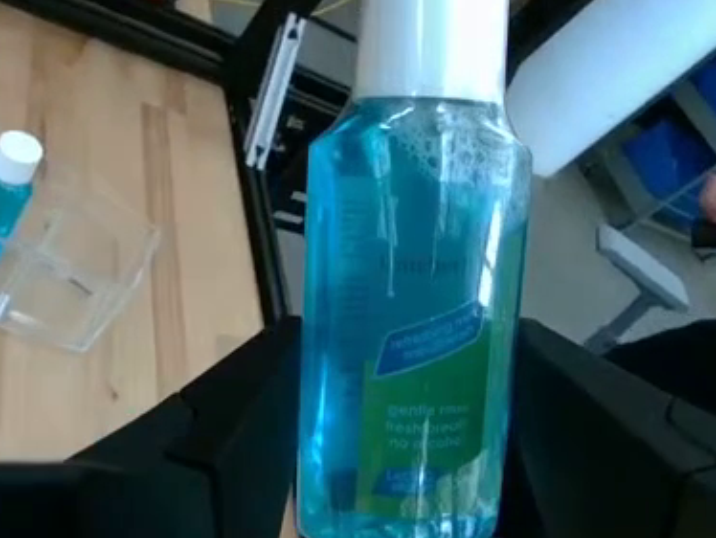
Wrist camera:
Prompt: Which side of the fingers is the small teal tube on, and how far over?
Response: left: 20.2 centimetres

